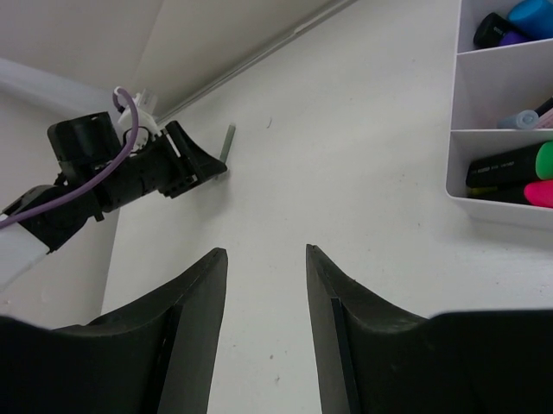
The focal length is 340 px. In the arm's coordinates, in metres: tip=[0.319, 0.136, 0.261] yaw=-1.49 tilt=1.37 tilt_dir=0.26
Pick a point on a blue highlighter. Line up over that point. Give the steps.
Blue highlighter: pixel (530, 16)
Spot straight below the gripper: (445, 310)
Error right in the image ≈ 0.126 m
Error up in the image ≈ 0.170 m
Image right, in the arm's axes = (cos(yaw), sin(yaw)) = (cos(-1.49), sin(-1.49)) = (0.081, -0.997)
Image up, in the arm's axes = (-sin(yaw), cos(yaw)) = (0.997, 0.081)
Move = error right * image right + error up * image up = 0.126 * (0.081, -0.997) + 0.170 * (0.997, 0.081) = (0.180, -0.112) m
Target = tip + move = (0.319, 0.136) + (0.180, -0.112) = (0.499, 0.024) m
Distance to move = sqrt(0.180^2 + (-0.112)^2) = 0.212 m
Lined up before moving (within 0.02 m)? 0.212 >= 0.02, so no
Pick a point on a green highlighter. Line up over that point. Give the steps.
Green highlighter: pixel (529, 164)
Spot straight below the gripper: (445, 310)
Error right in the image ≈ 0.097 m
Error up in the image ≈ 0.078 m
Image right, in the arm's axes = (cos(yaw), sin(yaw)) = (cos(-1.49), sin(-1.49)) = (0.081, -0.997)
Image up, in the arm's axes = (-sin(yaw), cos(yaw)) = (0.997, 0.081)
Move = error right * image right + error up * image up = 0.097 * (0.081, -0.997) + 0.078 * (0.997, 0.081) = (0.086, -0.090) m
Target = tip + move = (0.319, 0.136) + (0.086, -0.090) = (0.405, 0.046) m
Distance to move = sqrt(0.086^2 + (-0.090)^2) = 0.124 m
Lined up before moving (within 0.02 m)? 0.124 >= 0.02, so no
